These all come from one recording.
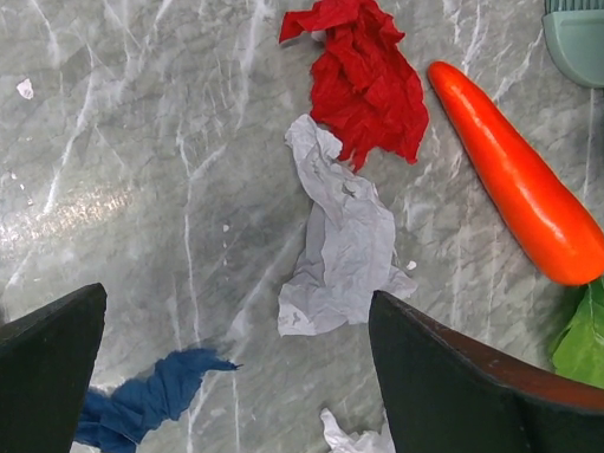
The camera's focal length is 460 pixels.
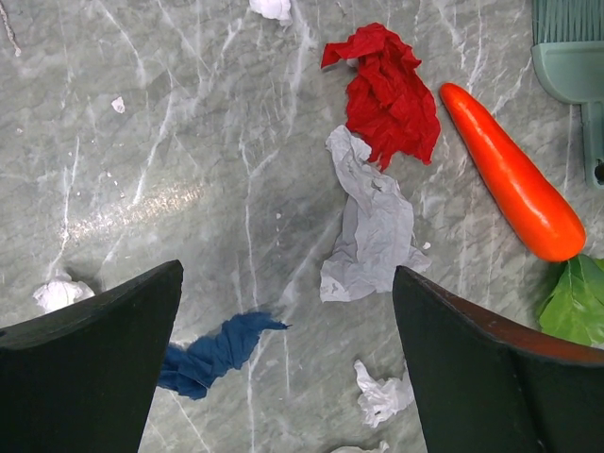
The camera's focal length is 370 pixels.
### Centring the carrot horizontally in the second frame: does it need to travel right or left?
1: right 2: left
2: left

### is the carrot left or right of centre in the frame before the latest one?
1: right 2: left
1: right

